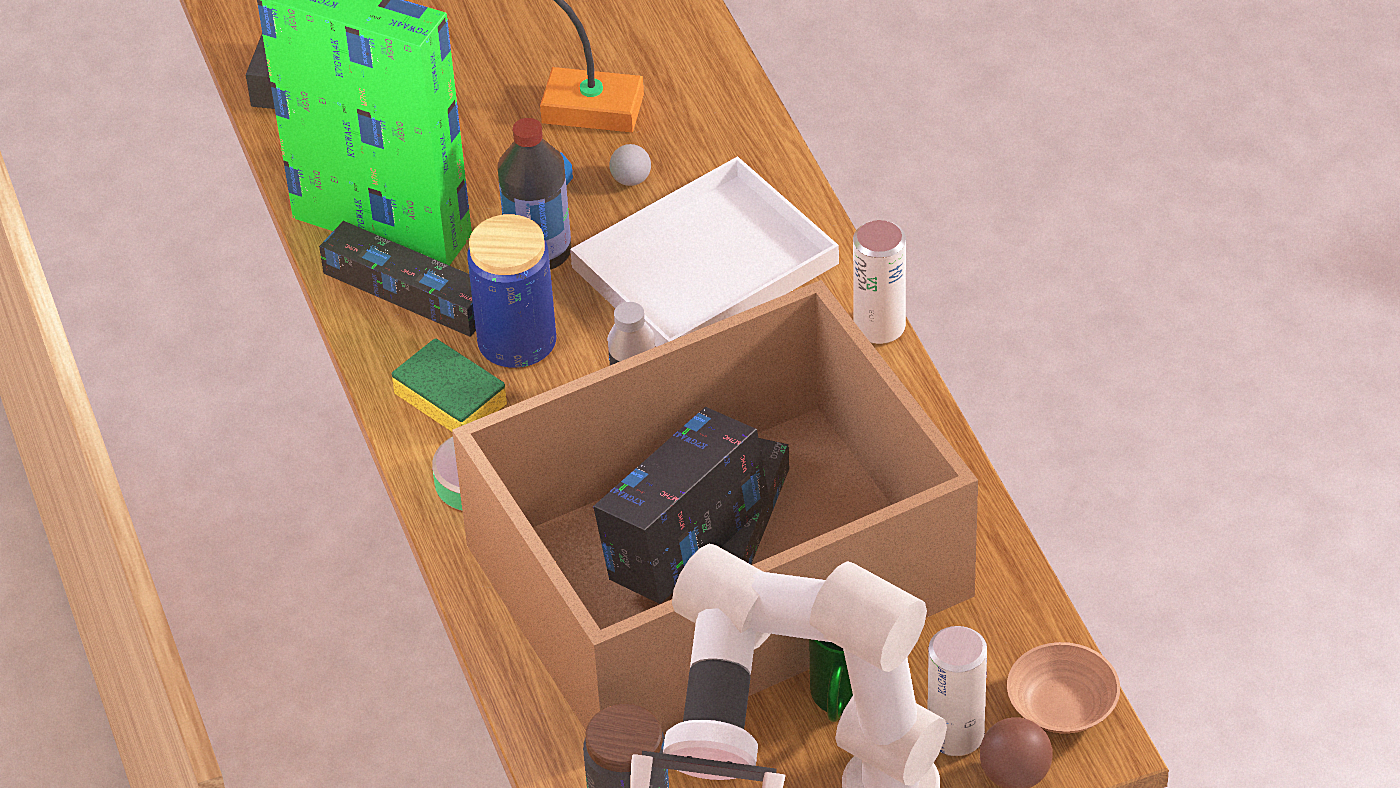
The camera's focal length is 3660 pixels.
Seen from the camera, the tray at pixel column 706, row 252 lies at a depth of 12.6 feet.
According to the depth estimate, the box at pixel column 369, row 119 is 12.3 feet from the camera.
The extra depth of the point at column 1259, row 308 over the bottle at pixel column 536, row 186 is 3.1 feet.
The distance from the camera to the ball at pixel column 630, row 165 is 12.8 feet.
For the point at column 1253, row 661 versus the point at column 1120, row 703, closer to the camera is the point at column 1120, row 703.
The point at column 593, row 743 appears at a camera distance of 10.7 feet.
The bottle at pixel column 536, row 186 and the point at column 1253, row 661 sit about 3.7 feet from each other.
